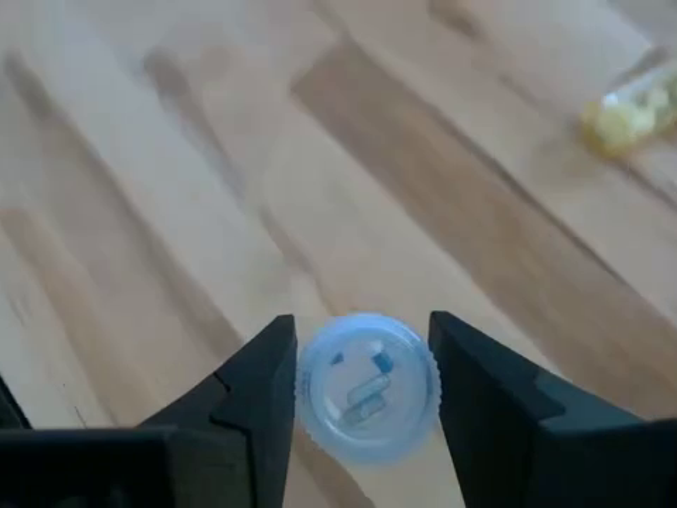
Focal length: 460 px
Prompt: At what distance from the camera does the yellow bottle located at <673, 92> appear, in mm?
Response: 196 mm

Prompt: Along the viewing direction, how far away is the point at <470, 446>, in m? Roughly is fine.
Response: 0.08 m

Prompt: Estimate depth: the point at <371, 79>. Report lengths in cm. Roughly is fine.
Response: 21 cm

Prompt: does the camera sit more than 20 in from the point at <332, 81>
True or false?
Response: False

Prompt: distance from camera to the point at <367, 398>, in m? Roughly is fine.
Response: 0.09 m

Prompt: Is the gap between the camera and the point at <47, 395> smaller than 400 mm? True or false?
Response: True

